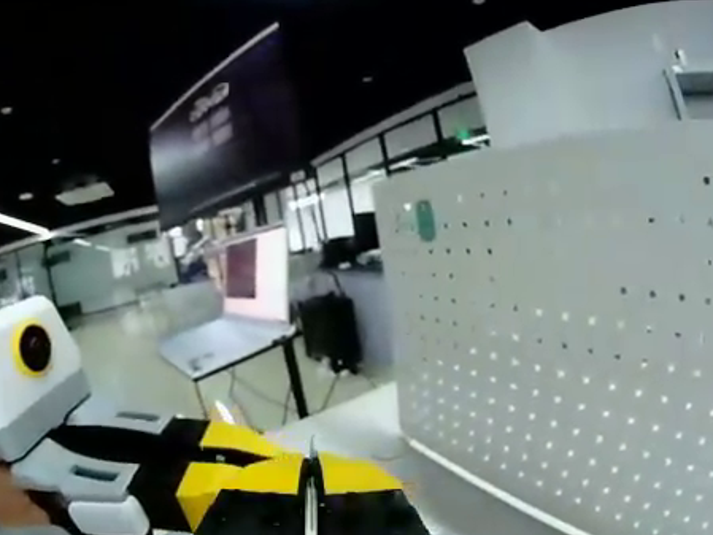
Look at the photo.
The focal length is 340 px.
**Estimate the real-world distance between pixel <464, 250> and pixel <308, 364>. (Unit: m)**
It's about 2.676 m.

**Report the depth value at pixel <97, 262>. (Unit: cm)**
It's roughly 424.2 cm from the lens.

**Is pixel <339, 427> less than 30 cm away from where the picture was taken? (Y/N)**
N.

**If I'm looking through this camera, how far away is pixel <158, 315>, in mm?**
About 4139 mm.

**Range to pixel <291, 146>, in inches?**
22.3 in or so.

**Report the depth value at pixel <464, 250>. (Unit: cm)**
I'd say 31.9 cm.

